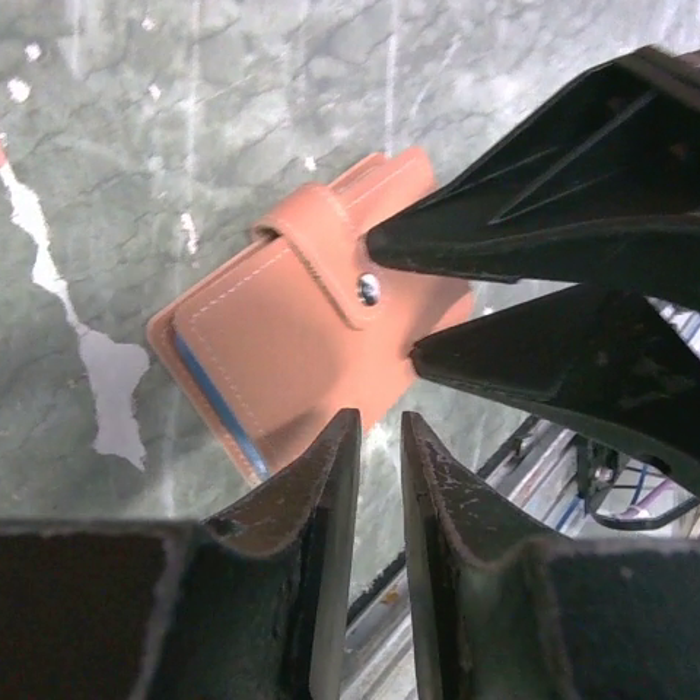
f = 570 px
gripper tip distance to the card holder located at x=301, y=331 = 1.4 in.
